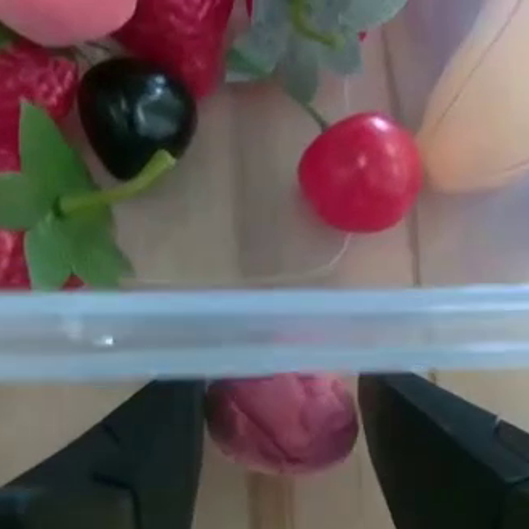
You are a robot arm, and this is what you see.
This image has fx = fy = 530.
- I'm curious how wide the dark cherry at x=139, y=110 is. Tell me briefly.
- The width across the dark cherry at x=139, y=110 works out to 22 mm.
